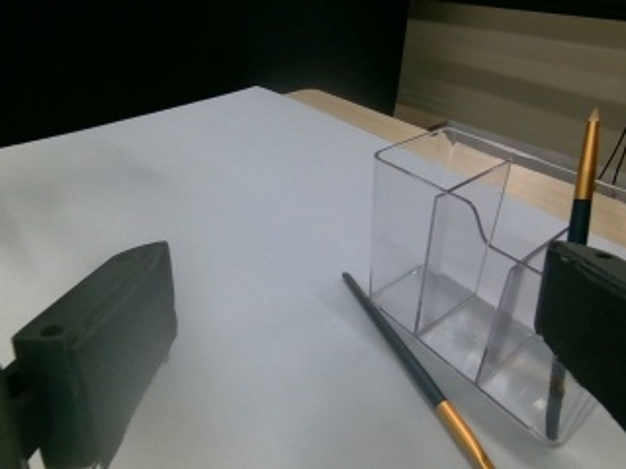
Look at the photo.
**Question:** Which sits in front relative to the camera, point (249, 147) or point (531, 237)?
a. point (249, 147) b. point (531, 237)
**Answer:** b

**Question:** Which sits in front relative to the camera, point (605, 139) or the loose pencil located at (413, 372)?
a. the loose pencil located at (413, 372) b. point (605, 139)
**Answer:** a

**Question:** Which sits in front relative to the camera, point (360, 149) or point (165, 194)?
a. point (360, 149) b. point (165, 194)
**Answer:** b

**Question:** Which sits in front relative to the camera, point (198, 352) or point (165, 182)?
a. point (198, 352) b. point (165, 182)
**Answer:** a

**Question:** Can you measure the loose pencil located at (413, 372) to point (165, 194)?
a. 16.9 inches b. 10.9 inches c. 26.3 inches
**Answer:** b

